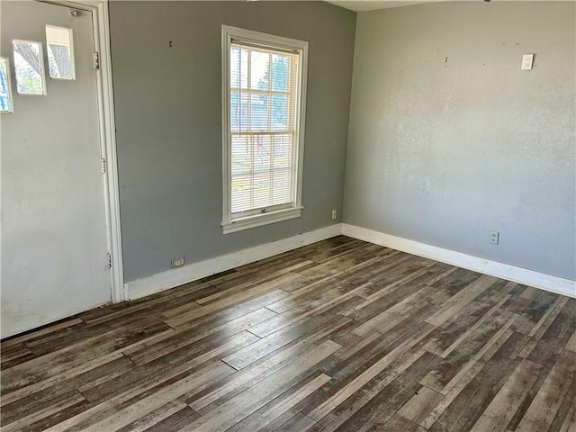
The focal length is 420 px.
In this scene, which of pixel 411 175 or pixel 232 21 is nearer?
pixel 232 21

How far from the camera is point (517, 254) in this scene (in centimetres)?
387

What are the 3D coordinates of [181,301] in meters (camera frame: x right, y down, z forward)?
(-0.84, 0.67, 3.29)

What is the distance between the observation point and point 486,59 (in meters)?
3.80

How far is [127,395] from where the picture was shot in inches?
86.8

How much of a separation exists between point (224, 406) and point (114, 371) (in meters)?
0.72

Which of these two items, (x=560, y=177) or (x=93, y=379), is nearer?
(x=93, y=379)

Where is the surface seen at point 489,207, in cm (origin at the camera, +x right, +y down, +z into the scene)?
(191, -8, 398)

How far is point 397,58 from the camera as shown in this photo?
4.38 meters

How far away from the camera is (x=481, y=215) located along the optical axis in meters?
4.03

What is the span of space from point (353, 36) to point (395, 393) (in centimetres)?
378

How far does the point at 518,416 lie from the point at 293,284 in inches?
76.6

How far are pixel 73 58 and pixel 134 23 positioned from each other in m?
0.49

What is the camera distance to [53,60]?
2.61 m

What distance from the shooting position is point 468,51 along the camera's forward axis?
3.89 m

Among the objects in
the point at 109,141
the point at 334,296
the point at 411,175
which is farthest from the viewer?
the point at 411,175

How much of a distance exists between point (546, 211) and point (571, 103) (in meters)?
0.91

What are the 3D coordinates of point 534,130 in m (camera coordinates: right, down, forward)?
(2.13, -0.74, 3.62)

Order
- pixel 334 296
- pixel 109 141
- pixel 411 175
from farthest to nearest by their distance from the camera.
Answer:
pixel 411 175 → pixel 334 296 → pixel 109 141

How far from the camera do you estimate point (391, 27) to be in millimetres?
4379

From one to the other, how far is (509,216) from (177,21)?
3.31 metres

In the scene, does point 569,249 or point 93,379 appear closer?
point 93,379

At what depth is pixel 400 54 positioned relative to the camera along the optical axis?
435 centimetres
